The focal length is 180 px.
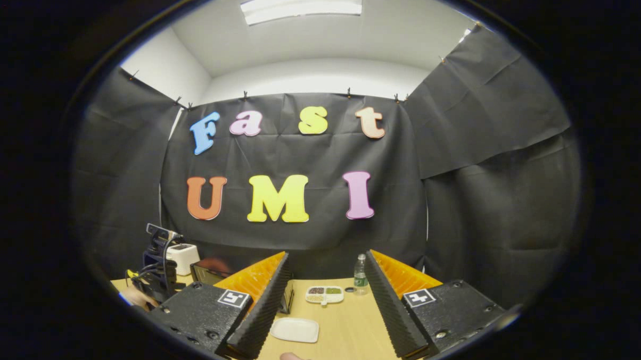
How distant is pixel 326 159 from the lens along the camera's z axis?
1.074 metres

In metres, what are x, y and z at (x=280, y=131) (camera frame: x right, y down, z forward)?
(-0.276, -0.384, 1.124)

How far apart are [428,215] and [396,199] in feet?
0.816

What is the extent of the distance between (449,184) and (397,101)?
0.927 m

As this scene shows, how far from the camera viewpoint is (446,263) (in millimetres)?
621

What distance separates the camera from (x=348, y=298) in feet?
1.817

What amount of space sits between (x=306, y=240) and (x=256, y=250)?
0.993 ft

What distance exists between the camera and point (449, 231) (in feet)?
2.225

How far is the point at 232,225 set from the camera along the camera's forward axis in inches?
35.18

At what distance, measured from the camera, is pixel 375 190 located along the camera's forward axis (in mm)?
986

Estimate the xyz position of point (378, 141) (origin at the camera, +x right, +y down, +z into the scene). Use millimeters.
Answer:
(399, -302, 1099)

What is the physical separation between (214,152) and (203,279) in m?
0.931

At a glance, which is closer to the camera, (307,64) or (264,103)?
(264,103)

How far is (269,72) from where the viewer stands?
1573 millimetres

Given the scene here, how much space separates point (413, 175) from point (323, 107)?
859 mm

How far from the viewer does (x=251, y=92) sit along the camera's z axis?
1225mm

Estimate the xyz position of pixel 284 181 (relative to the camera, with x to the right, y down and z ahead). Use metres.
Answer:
(-0.219, 0.007, 1.022)

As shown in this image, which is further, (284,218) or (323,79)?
(323,79)

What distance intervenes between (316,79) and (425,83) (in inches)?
42.70

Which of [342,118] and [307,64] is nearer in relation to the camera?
[342,118]

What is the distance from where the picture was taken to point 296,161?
41.98 inches

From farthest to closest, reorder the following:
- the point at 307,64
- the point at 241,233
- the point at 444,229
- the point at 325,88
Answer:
the point at 307,64
the point at 325,88
the point at 241,233
the point at 444,229

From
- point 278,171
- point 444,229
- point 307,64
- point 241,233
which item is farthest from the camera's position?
point 307,64
